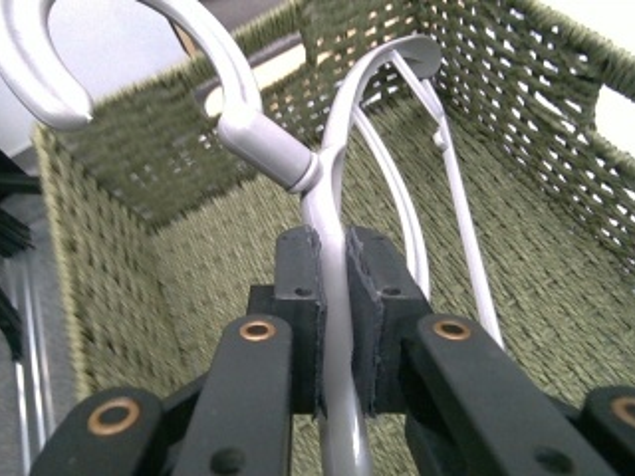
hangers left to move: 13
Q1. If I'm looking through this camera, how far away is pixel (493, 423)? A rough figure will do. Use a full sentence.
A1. The camera's distance to pixel (493, 423) comes out to 0.05 meters.

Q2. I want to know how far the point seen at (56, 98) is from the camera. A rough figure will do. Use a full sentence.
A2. The camera sees the point seen at (56, 98) at a depth of 0.10 meters.

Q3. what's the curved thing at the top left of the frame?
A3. The hook of a pale plastic hanger

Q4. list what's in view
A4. A pale plastic hanger, black gripper fingers, a green woven basket, and some grey floor with metal rods at the left edge.

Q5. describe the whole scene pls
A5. A black two-fingered gripper is closed around a pale plastic clothes hanger over a green woven basket. The basket has cutout handles and nothing else is visible inside it. Grey floor and some metal rods show at the left edge.

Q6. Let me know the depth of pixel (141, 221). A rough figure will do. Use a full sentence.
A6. The camera depth at pixel (141, 221) is 0.31 meters.

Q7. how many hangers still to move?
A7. There are 13 hangers left to move.

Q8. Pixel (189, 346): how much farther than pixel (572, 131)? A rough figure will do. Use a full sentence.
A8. Compared with pixel (572, 131), pixel (189, 346) is farther from the lens by 0.04 meters.

